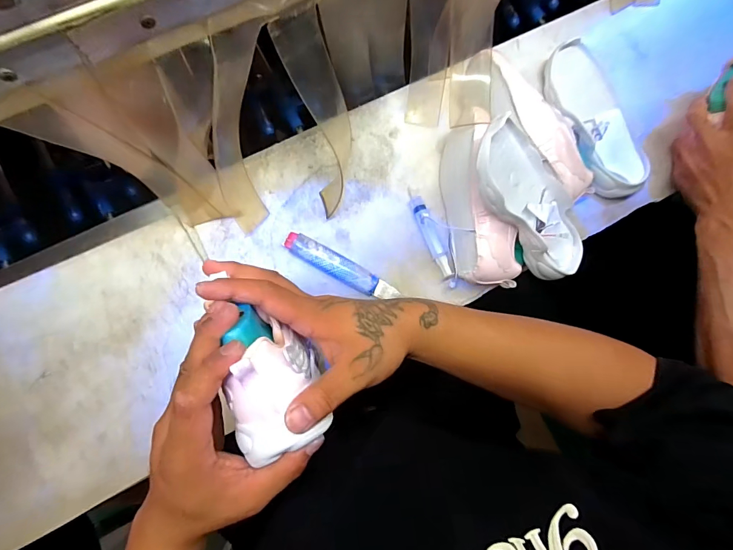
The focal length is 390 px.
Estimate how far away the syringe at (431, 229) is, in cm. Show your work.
Endpoints: (410, 189), (451, 278)
Real span: about 12.4 cm
Span in pixels = sqrt((451 - 410)^2 + (278 - 189)^2) = 98 px
Depth = focal length * real span / span in pixels = 390 * 12.4 / 98 = 49.3 cm
